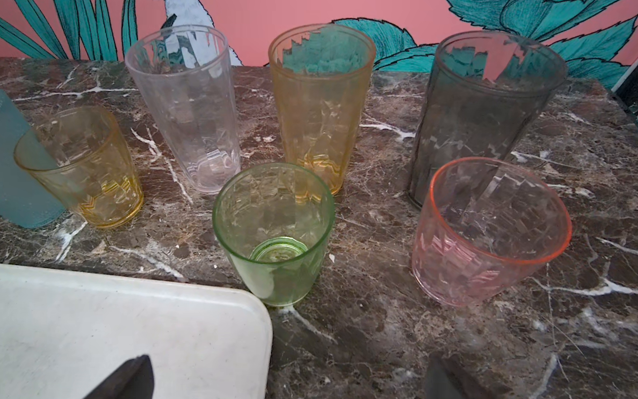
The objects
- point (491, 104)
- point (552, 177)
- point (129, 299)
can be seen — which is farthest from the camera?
point (552, 177)

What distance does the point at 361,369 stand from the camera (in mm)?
231

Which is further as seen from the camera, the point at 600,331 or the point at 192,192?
the point at 192,192

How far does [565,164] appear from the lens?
1.228 feet

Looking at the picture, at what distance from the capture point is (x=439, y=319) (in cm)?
25.8

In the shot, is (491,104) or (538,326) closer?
(491,104)

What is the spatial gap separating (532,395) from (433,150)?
0.587 feet

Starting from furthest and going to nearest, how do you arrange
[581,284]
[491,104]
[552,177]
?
1. [552,177]
2. [581,284]
3. [491,104]

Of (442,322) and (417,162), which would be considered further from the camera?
(417,162)

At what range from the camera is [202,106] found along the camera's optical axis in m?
0.243

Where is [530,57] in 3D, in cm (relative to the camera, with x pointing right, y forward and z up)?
(15.5, 24.6, 9.9)

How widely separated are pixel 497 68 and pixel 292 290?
0.233 metres

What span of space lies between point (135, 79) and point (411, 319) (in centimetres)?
28.3

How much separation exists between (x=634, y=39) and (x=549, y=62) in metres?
0.361

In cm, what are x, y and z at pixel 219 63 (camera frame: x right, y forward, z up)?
(-7.9, 23.2, 10.0)

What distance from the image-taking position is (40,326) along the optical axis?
0.229 meters

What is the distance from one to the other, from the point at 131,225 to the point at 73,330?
103 mm

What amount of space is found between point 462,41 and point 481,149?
8.1cm

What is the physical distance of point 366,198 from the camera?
33.3cm

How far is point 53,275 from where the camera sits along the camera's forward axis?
24.7cm

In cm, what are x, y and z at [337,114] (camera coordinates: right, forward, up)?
(1.3, 24.1, 6.2)

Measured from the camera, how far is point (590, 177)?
0.364 m

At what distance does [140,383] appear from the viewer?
0.083 meters
